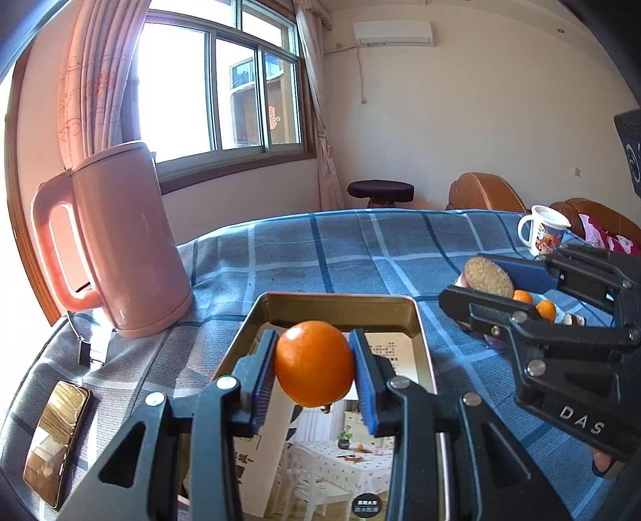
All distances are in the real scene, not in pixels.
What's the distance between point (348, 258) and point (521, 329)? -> 0.30 m
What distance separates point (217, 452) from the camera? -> 0.05 m
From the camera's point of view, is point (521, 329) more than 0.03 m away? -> yes
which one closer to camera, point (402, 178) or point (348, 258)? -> point (348, 258)
